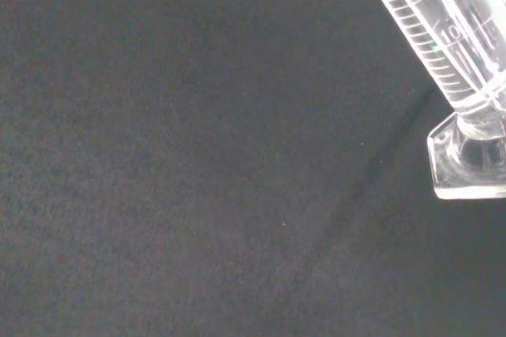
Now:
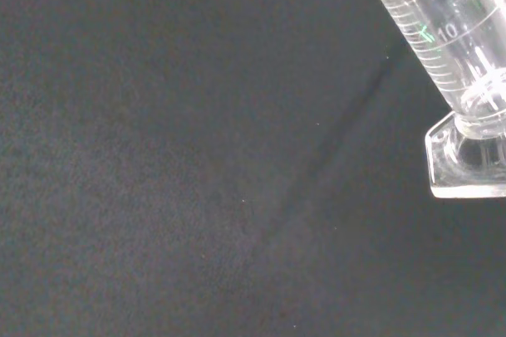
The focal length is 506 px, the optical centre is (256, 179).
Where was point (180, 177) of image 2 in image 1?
[218, 198]
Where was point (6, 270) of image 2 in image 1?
[41, 292]
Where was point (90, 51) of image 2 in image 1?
[129, 70]
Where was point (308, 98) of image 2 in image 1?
[352, 116]
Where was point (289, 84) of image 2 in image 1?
[331, 101]
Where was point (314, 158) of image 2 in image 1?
[359, 180]
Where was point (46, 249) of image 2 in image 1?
[82, 271]
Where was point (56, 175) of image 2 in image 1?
[94, 195]
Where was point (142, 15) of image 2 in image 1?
[181, 33]
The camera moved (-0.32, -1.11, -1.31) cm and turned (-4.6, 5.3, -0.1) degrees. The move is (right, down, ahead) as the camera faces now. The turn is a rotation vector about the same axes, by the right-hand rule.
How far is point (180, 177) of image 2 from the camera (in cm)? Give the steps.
Match in image 1: (218, 198)
Lens distortion: small
Without the rotation = (218, 198) rotated by (4.6, -5.3, 0.1) degrees = (170, 157)
Parallax in y = 157 - 177 = -20 px
Pixels from centre = 157 - 179 = -22 px
Depth = (focal length × move down - pixels from centre × move ahead) / parallax = (506 × (-1.11) - (-22) × (-1.31)) / (-20) = (-561.66 - 28.82) / (-20) = -590.48 / (-20) = 29.5 cm
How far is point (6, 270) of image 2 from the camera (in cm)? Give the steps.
Match in image 1: (41, 292)
Lens distortion: small
Without the rotation = (41, 292) rotated by (4.6, -5.3, 0.1) degrees = (-13, 254)
Parallax in x = -13 - 6 = -19 px
Pixels from centre = -13 - 256 = -269 px
Depth = (focal length × move right - pixels from centre × move ahead) / parallax = (506 × (-0.32) - (-269) × (-1.31)) / (-19) = (-161.92 - 352.39) / (-19) = -514.31 / (-19) = 27.1 cm
